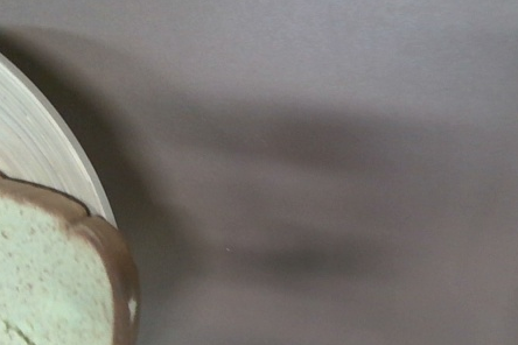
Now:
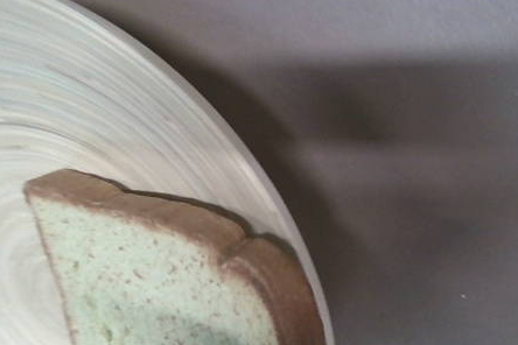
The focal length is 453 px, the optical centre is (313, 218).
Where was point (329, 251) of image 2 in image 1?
[157, 223]
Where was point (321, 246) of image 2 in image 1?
[152, 219]
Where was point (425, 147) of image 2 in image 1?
[216, 168]
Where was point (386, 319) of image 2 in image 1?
[189, 269]
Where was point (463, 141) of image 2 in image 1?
[236, 168]
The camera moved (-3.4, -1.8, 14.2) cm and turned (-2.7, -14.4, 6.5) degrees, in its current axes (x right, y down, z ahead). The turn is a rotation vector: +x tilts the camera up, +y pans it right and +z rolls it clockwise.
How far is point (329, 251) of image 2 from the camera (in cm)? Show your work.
In image 1: (157, 223)
Lens distortion: small
With the camera's turn undone = (157, 223) rotated by (2.7, 14.4, -6.5) degrees = (277, 212)
Shift in x = 277 - 329 = -52 px
Pixels from centre = 277 - 313 = -36 px
Depth = (focal length * move right - pixels from centre * move ahead) / shift = (453 * (-3.4) - (-36) * 14.2) / (-52) = (-1540.2 - (-511.2)) / (-52) = -1029 / (-52) = 19.8 cm
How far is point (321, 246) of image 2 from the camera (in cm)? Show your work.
In image 1: (152, 219)
Lens distortion: small
With the camera's turn undone = (152, 219) rotated by (2.7, 14.4, -6.5) degrees = (272, 209)
Shift in x = 272 - 321 = -49 px
Pixels from centre = 272 - 313 = -41 px
Depth = (focal length * move right - pixels from centre * move ahead) / shift = (453 * (-3.4) - (-41) * 14.2) / (-49) = (-1540.2 - (-582.2)) / (-49) = -958 / (-49) = 19.6 cm
